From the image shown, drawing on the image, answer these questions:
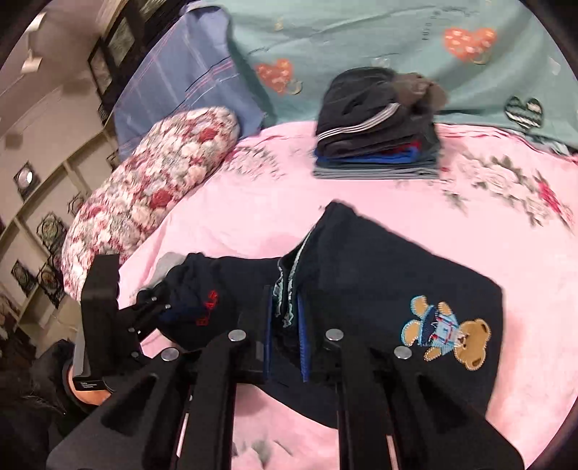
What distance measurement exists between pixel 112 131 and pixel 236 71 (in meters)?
1.857

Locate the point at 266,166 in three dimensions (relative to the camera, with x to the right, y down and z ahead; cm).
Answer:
(-5.0, -18.4, 57.3)

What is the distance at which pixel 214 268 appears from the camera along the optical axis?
313 millimetres

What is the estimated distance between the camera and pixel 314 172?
1.446ft

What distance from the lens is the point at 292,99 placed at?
2.112 ft

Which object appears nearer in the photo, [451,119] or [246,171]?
[451,119]

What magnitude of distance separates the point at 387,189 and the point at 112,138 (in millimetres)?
2533

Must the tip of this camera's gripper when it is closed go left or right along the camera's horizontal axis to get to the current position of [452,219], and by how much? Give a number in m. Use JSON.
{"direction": "right", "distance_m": 0.237}

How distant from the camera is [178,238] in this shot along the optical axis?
0.475 meters

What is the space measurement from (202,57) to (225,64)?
0.168m

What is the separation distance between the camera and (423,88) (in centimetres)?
22.4

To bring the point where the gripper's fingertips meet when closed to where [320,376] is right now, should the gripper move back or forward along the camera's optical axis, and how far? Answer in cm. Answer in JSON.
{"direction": "back", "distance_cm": 6.6}

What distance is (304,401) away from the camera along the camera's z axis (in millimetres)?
154

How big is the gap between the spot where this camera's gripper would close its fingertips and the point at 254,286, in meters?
0.146

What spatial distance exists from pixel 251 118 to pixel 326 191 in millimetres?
506

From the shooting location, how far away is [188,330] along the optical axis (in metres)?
0.244

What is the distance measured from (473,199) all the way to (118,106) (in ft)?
6.285

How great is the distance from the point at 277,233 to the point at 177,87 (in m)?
0.939

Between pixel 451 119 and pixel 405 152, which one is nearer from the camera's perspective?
pixel 405 152

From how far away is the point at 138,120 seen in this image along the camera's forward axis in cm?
108.5

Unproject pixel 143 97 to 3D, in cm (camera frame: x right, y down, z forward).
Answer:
(-83.0, -81.3, 92.3)

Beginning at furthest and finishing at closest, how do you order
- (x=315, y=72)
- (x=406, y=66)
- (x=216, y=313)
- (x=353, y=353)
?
(x=315, y=72) > (x=406, y=66) > (x=216, y=313) > (x=353, y=353)

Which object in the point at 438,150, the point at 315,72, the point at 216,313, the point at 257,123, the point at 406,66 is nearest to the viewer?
the point at 216,313

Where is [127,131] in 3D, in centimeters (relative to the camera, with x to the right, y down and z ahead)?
(-113.1, -75.2, 117.1)

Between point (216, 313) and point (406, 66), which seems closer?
point (216, 313)

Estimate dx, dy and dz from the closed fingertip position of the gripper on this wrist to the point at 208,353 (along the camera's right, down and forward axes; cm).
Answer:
(-2.7, 0.4, -6.3)

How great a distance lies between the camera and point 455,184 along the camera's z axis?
0.289 m
